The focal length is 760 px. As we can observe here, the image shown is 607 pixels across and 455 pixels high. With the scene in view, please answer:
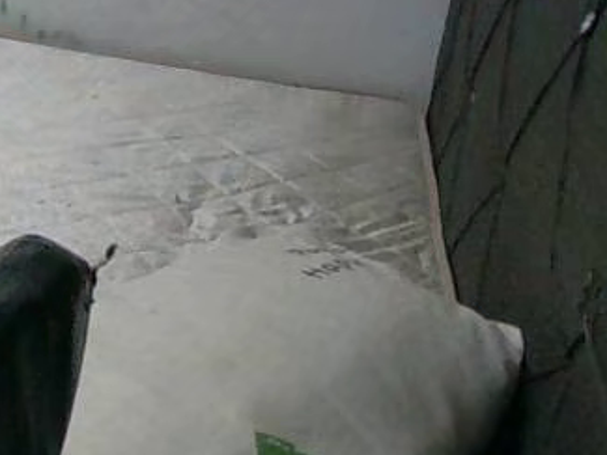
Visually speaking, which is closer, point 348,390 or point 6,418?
point 6,418

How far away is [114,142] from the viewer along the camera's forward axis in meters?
1.114

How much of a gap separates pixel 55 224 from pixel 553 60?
576mm

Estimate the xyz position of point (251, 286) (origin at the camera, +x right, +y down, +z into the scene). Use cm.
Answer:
(-4.0, 4.5, 57.6)

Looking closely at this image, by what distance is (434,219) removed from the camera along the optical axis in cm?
102.9

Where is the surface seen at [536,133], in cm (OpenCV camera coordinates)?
(19.4, -7.8, 64.7)

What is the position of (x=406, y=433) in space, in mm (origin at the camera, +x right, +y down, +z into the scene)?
(62, 127, 468)

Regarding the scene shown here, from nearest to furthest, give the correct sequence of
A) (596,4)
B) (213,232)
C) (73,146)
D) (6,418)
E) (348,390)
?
(6,418) < (348,390) < (596,4) < (213,232) < (73,146)

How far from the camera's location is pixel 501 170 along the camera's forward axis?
749 mm

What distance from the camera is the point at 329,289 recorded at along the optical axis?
56.9cm

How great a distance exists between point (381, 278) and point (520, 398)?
13.5 cm

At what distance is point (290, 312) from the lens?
53.3 cm

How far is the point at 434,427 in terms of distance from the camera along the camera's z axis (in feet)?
1.601

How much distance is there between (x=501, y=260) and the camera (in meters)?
0.693

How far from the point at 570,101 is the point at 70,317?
546mm

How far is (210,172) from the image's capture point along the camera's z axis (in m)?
1.069

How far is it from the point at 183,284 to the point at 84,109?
0.714 meters

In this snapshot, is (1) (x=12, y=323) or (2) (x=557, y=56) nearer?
(1) (x=12, y=323)

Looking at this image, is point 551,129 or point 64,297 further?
point 551,129

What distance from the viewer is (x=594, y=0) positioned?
559 mm

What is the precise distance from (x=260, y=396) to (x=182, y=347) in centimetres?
6.9

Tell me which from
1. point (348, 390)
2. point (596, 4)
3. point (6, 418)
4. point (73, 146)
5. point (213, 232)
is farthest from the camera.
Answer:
point (73, 146)

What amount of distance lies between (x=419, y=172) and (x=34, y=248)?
3.547 feet
